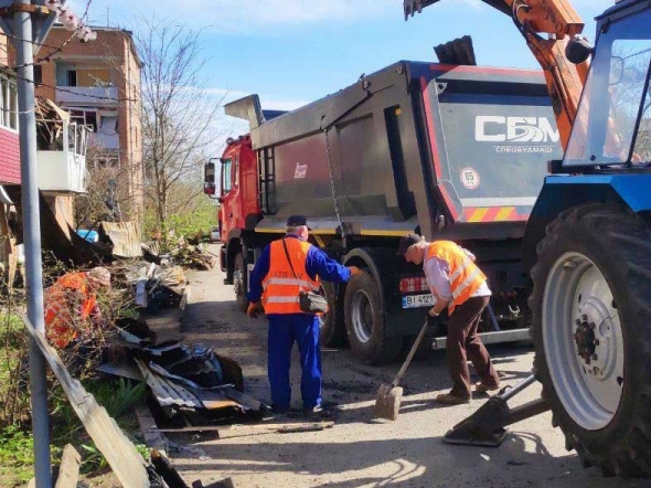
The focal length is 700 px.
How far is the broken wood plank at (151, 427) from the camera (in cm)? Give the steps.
Opposite edges: (137, 407), (164, 453)
Physical size: about 38.5 cm
Size in the image = sqrt((164 - 137)^2 + (453 - 407)^2) = 53 px
Depth = focal length * physical size / size in the image = 700 * 38.5 / 53 = 508.5 cm
